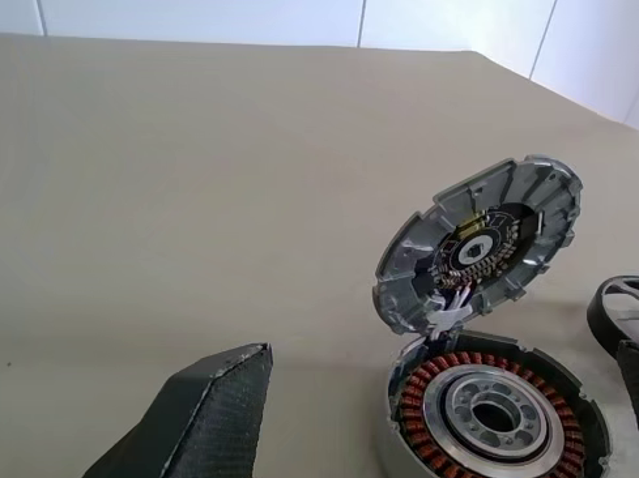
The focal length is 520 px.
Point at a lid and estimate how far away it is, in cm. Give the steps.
Position in the image: (464, 256)
Edge pixels: (374, 297), (578, 195)
Size in pixels = √((578 − 374)² + (297 − 195)²) = 228 px
Real size ≈ 8.1 cm
Depth = focal length × real size / size in pixels = 520 × 8.1 / 228 = 18.5 cm
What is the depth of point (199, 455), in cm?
6.8
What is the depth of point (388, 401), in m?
0.199
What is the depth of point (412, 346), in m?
0.217
